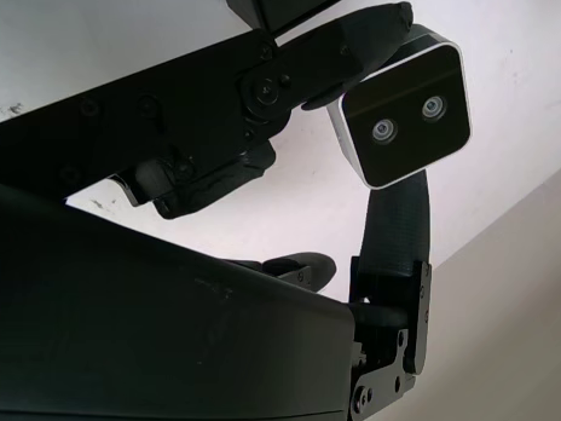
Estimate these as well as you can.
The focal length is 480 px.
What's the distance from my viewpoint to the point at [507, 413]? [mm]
That's 601 millimeters.
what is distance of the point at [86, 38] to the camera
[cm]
It's roughly 19.5 centimeters from the lens.
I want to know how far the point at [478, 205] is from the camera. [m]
That's 0.525 meters.
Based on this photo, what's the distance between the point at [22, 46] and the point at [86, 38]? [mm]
Roughly 23 millimeters.
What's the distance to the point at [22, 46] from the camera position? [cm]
Around 18.6 centimeters.
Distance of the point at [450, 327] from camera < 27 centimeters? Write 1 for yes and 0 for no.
0
